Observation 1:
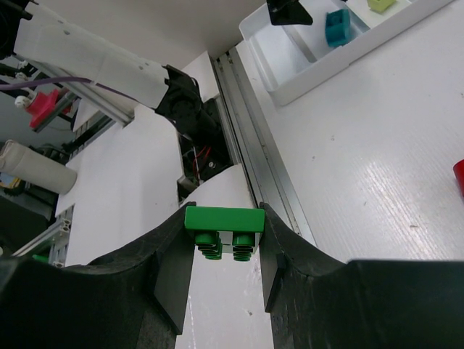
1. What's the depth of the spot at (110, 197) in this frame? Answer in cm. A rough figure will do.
69 centimetres
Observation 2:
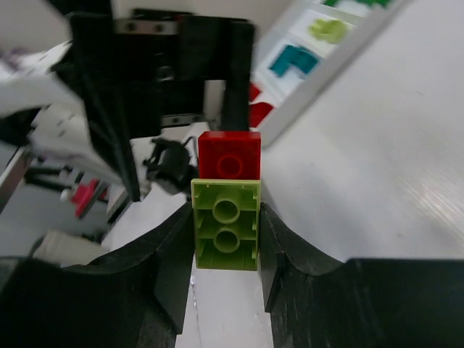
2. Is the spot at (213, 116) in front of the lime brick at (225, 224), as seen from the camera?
no
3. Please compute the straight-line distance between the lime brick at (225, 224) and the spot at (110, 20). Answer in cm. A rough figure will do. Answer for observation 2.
15 centimetres
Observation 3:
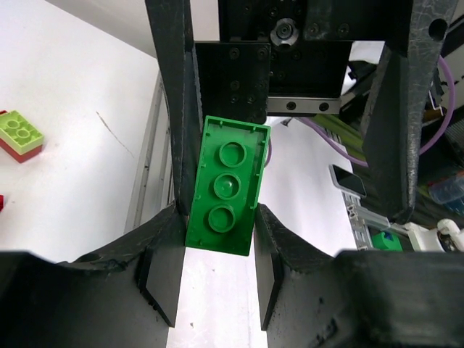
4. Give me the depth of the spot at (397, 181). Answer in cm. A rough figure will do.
11 centimetres
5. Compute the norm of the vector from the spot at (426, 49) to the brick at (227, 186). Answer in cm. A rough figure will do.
10 centimetres
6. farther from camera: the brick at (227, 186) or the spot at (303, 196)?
the spot at (303, 196)
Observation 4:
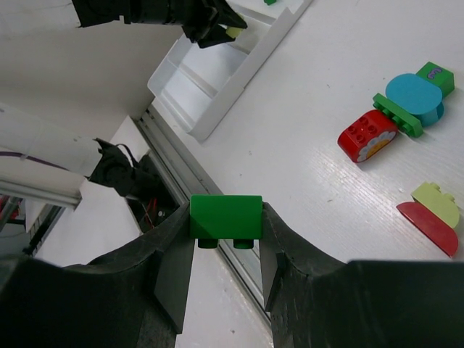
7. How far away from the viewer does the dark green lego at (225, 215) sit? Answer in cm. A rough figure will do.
13 centimetres
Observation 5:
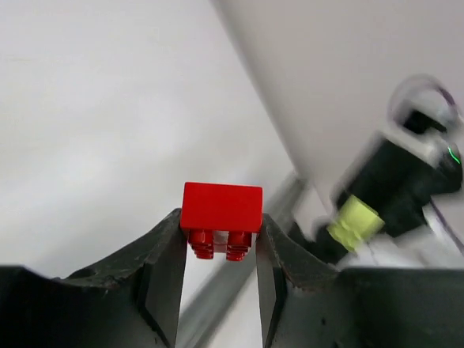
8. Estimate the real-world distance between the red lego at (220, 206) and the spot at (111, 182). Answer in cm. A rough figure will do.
32 centimetres
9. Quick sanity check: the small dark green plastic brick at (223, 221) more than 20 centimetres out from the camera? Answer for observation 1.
no
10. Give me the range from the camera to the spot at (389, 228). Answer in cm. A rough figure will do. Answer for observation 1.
32 centimetres
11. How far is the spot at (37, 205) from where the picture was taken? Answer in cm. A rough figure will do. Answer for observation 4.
104 centimetres
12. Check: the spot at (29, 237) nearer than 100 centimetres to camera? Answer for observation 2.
no
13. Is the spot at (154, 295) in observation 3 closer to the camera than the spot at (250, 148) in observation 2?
yes
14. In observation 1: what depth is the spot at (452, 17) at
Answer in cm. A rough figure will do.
40 centimetres
